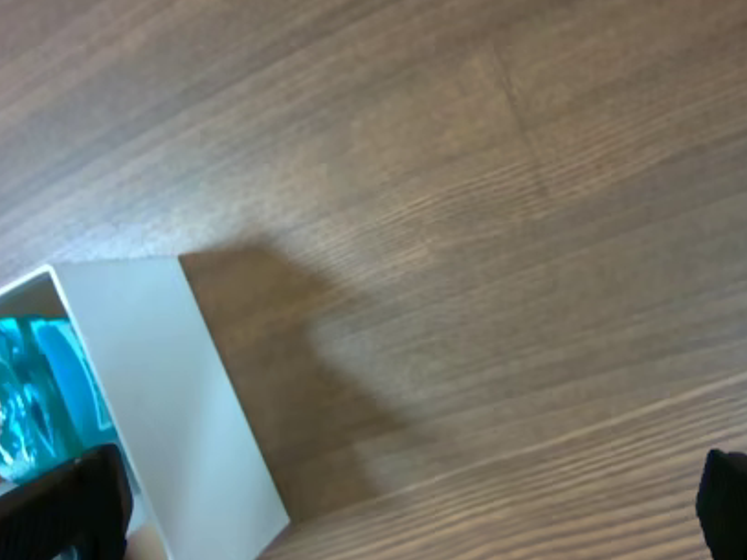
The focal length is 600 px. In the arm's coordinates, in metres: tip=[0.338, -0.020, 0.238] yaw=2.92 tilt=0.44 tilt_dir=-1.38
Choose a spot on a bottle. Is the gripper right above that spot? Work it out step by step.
Bottle: pixel (21, 412)
Where the gripper would land: (513, 306)
Offset right in the image ~ -0.202 m
Offset up in the image ~ -0.036 m
Image right, in the arm's axes = (cos(yaw), sin(yaw)) = (cos(2.92), sin(2.92)) = (-0.976, 0.220)
Image up, in the arm's axes = (-sin(yaw), cos(yaw)) = (-0.220, -0.976)
Move = offset right * image right + offset up * image up = -0.202 * (-0.976, 0.220) + (-0.036) * (-0.220, -0.976) = (0.205, -0.009) m
New position = tip + move = (0.338, -0.020) + (0.205, -0.009) = (0.543, -0.029) m
Distance to move = sqrt(0.205**2 + (-0.009)**2) = 0.205 m
Lined up (within 0.02 m)? 0.205 >= 0.02, so no
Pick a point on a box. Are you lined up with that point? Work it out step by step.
Box: pixel (208, 504)
Where the gripper would land: (513, 306)
Offset right in the image ~ -0.157 m
Offset up in the image ~ -0.102 m
Image right, in the arm's axes = (cos(yaw), sin(yaw)) = (cos(2.92), sin(2.92)) = (-0.976, 0.220)
Image up, in the arm's axes = (-sin(yaw), cos(yaw)) = (-0.220, -0.976)
Move = offset right * image right + offset up * image up = -0.157 * (-0.976, 0.220) + (-0.102) * (-0.220, -0.976) = (0.176, 0.065) m
New position = tip + move = (0.338, -0.020) + (0.176, 0.065) = (0.514, 0.045) m
Distance to move = sqrt(0.176**2 + 0.065**2) = 0.188 m
Lined up (within 0.02 m)? 0.188 >= 0.02, so no
